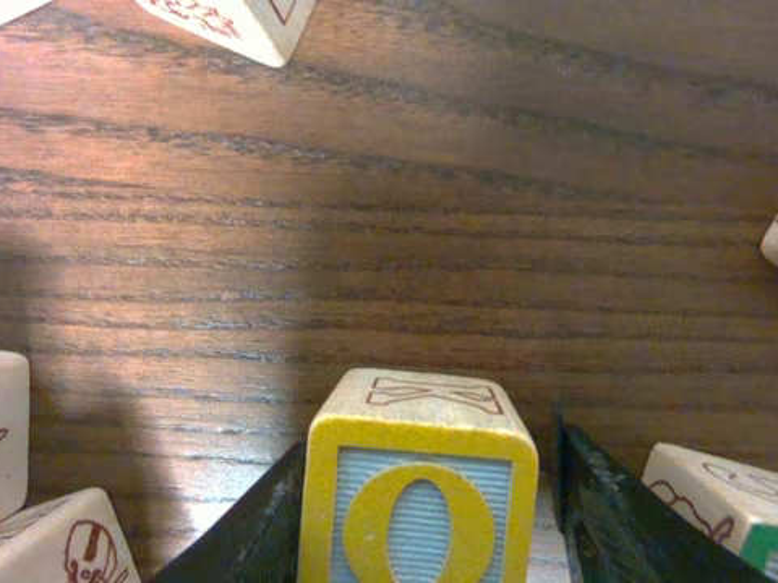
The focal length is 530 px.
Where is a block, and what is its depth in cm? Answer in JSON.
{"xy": [422, 460], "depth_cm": 7.3}
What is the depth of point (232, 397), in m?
0.097
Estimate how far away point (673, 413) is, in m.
0.097
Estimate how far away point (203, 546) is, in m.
0.062
